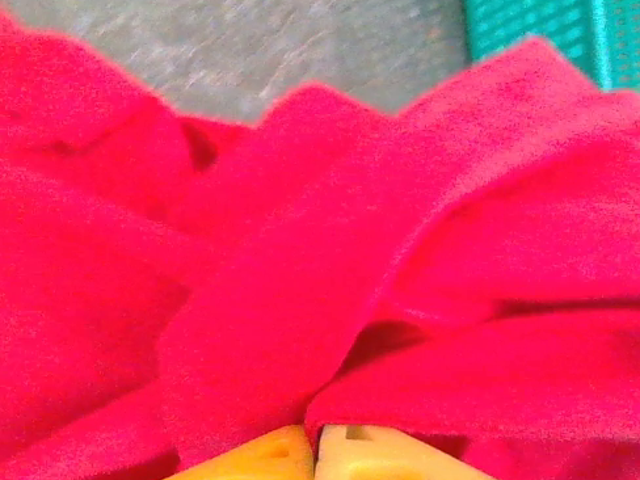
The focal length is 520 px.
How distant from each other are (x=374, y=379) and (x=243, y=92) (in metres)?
0.208

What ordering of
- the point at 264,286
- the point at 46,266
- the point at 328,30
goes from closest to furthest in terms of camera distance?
1. the point at 264,286
2. the point at 46,266
3. the point at 328,30

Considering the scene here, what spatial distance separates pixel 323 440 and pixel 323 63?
258 mm

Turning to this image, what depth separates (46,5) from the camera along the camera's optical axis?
208 millimetres

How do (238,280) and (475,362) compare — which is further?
(238,280)

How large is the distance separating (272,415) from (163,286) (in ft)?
0.296

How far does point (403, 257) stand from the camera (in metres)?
0.094

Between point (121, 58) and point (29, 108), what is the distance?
54 mm

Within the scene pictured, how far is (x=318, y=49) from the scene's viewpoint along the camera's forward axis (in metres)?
0.298

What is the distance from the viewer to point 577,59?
1.003 ft

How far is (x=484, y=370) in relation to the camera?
0.288ft

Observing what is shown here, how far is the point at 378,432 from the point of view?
3.26 inches

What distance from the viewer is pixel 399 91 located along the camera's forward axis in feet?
1.114

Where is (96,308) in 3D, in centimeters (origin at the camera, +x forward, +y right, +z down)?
(17.6, -7.7, 2.4)

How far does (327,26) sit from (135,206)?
165 millimetres

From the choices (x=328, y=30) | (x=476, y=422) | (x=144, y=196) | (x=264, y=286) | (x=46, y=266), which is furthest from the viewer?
(x=328, y=30)

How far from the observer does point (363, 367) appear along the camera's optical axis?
3.63 inches

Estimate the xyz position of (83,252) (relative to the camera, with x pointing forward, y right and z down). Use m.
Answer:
(0.176, -0.082, 0.004)

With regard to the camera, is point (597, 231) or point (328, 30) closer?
point (597, 231)

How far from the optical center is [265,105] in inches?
10.76

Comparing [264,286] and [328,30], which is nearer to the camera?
[264,286]

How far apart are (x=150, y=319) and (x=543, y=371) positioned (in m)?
0.134

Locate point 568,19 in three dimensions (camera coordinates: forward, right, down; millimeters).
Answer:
(307, 146, -130)
